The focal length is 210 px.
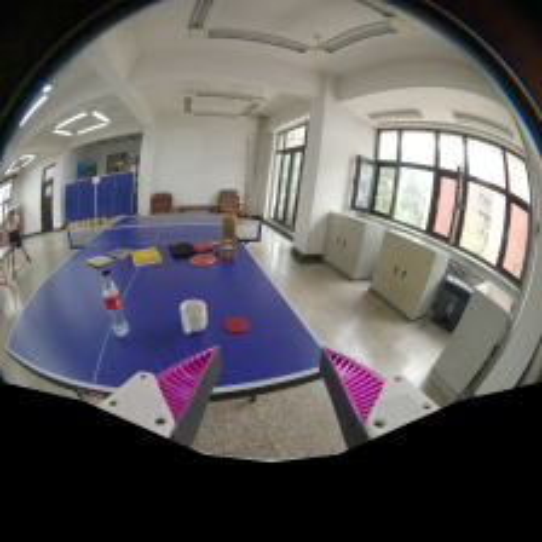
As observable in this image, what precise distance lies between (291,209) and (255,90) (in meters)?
3.333

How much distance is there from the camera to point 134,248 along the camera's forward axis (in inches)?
54.01

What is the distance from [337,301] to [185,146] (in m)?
6.205

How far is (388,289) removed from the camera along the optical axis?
2.584m

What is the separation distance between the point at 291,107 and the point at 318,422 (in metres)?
6.103

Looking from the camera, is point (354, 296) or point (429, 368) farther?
point (354, 296)

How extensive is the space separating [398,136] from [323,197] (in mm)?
2147

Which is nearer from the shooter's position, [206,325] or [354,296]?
[206,325]

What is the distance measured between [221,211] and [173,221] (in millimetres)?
4027

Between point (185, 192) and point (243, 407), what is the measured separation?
6488 millimetres

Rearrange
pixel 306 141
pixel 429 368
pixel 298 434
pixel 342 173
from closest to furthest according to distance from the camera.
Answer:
pixel 298 434, pixel 429 368, pixel 342 173, pixel 306 141

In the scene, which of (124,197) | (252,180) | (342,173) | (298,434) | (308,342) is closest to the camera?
(308,342)

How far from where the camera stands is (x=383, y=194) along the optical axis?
3.711 meters

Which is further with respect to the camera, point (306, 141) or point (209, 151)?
point (209, 151)

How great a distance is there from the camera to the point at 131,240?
153.1 centimetres

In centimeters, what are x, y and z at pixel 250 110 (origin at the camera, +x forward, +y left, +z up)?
(406.2, 51.4, 393.1)

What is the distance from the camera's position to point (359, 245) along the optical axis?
2.966m

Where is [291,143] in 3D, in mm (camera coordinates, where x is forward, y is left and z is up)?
(5276, -578, 3617)

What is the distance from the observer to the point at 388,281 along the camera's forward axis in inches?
101.48

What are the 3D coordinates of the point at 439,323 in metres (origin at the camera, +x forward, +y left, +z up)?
(2.174, -2.349, -0.738)

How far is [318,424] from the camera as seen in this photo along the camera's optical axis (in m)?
1.032

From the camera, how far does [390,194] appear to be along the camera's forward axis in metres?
3.544

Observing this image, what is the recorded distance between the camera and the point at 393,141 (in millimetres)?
3127
